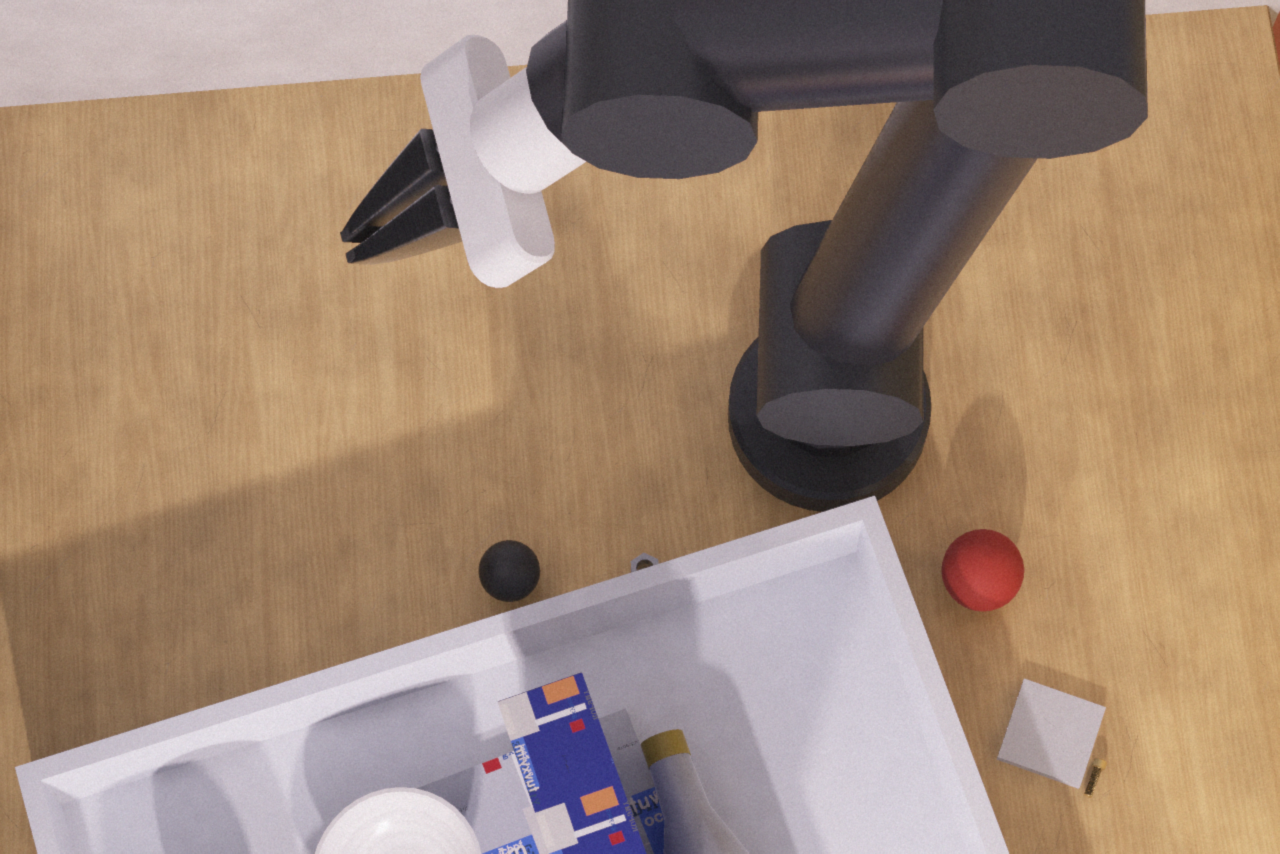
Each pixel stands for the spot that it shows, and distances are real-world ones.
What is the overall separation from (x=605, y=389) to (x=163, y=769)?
409 millimetres

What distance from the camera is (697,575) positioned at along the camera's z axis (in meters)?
1.997

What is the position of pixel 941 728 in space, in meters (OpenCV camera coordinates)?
(0.199, 0.199, 1.952)

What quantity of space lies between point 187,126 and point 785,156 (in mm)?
442

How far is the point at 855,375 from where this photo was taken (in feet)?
6.193

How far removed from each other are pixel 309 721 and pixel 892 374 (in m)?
0.469

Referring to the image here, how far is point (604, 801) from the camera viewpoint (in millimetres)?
1834

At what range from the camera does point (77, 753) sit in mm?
1949

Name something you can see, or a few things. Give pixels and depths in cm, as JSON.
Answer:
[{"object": "ball", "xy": [509, 571], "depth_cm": 202.5}, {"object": "bolt", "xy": [1094, 776], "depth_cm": 201.0}]

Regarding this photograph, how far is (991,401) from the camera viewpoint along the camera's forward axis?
211.0cm

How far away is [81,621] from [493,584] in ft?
0.953

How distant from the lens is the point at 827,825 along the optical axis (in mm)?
2003

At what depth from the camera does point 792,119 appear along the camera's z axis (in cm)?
218.7

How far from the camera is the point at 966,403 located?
6.922ft

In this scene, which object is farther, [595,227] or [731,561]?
[595,227]

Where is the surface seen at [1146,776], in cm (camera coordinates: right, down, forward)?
(34.5, 23.8, 201.7)
